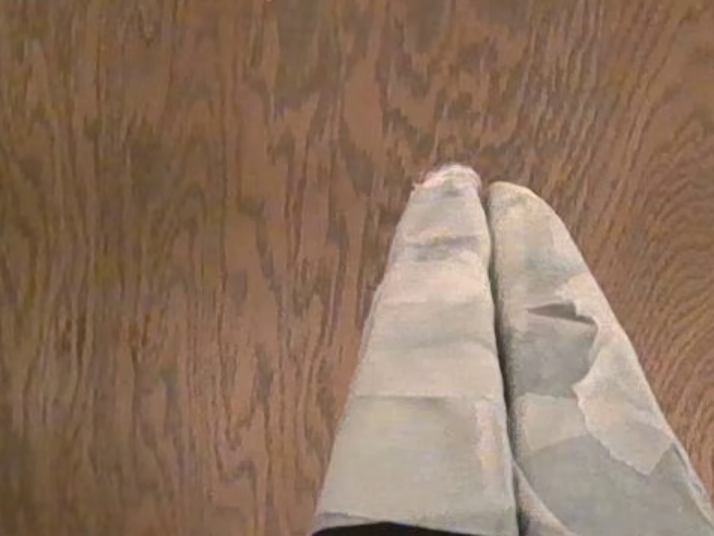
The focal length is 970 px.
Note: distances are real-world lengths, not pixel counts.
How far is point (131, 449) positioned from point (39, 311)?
102 mm

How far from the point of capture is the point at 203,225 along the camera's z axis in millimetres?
605

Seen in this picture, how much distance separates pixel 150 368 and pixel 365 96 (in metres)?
0.216

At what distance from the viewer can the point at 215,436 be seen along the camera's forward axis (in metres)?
0.601

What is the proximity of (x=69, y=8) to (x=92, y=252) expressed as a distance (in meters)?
0.155

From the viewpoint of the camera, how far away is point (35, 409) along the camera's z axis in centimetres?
60.1

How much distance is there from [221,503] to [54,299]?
0.163 meters

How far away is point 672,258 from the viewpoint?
1.996 ft

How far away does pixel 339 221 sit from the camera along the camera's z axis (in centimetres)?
60.6

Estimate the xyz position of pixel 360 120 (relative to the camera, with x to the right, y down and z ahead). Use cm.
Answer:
(0.2, -9.3, 60.8)

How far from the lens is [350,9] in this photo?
2.002 ft

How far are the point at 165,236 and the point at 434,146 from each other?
177mm

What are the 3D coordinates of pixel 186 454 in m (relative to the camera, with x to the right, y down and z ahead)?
(-0.105, 0.115, 0.600)

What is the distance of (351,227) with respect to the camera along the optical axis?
0.606 m

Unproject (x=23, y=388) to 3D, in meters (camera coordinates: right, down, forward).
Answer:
(-0.206, 0.074, 0.601)

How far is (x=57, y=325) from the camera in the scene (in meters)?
0.603

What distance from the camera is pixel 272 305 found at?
0.604 metres

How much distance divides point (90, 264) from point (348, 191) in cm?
16.7
